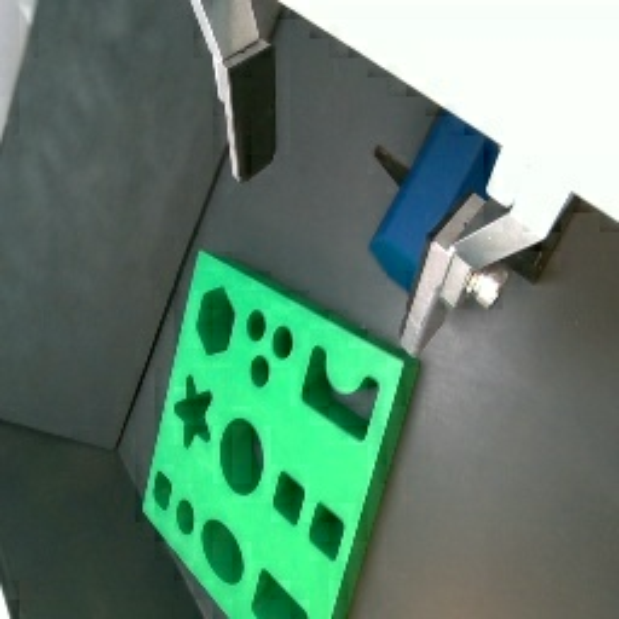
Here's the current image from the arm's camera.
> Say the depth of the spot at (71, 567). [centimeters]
41.4
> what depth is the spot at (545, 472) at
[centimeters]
26.9
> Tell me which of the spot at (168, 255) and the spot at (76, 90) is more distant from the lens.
spot at (168, 255)
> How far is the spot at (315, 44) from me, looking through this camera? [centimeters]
38.9
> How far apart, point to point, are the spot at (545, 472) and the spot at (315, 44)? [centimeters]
35.6
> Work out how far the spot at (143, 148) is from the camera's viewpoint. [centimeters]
42.2
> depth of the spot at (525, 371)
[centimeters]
27.8
